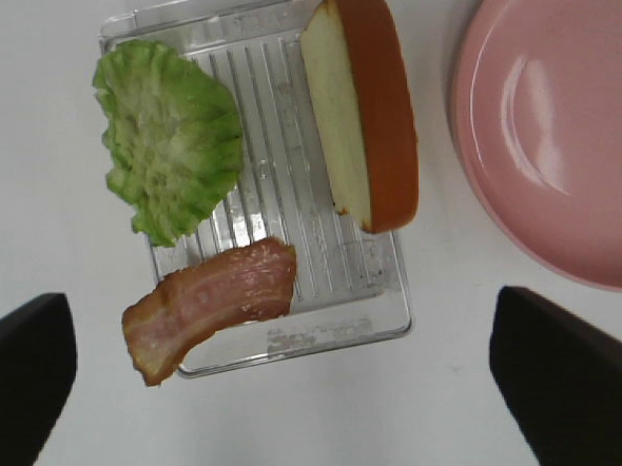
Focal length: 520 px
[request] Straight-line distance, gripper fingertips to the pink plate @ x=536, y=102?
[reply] 256 millimetres
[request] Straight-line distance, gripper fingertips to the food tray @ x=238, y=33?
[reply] 236 millimetres
